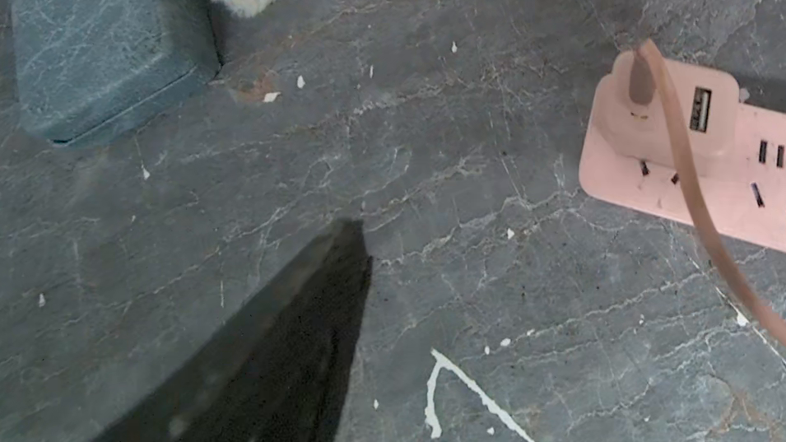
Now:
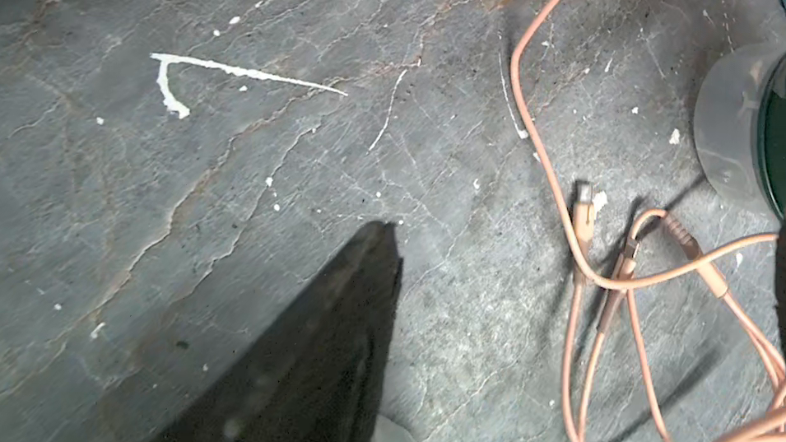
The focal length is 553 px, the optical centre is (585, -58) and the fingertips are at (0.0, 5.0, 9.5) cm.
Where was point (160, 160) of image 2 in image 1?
out of view
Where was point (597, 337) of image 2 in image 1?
out of view
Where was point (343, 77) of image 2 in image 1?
out of view
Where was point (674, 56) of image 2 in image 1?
out of view
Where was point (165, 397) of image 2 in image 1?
out of view
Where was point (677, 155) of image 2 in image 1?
out of view
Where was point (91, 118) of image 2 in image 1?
[371, 397]
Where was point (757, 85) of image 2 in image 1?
out of view
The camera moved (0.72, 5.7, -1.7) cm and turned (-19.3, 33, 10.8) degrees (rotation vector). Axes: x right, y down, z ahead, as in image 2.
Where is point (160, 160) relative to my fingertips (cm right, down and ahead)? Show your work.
Same point in image 1: out of view, so can't triangulate
Depth by eye ≈ 20.2 cm
Right of the camera ≈ -15.5 cm
Down from the camera ≈ 7.5 cm
Offset = (right, down, depth) − fingertips = (-15.5, 7.5, 20.2) − (0.0, 5.0, 9.5) = (-15.5, 2.5, 10.7) cm
Would closing now pinch that exact spot? no
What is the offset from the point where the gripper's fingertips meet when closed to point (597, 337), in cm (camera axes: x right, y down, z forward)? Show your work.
Same point in image 1: out of view, so can't triangulate
Depth by eye ≈ 25.8 cm
Right of the camera ≈ 0.5 cm
Down from the camera ≈ 17.3 cm
Offset = (right, down, depth) − fingertips = (0.5, 17.3, 25.8) − (0.0, 5.0, 9.5) = (0.5, 12.3, 16.3) cm
Would closing now pinch that exact spot? no
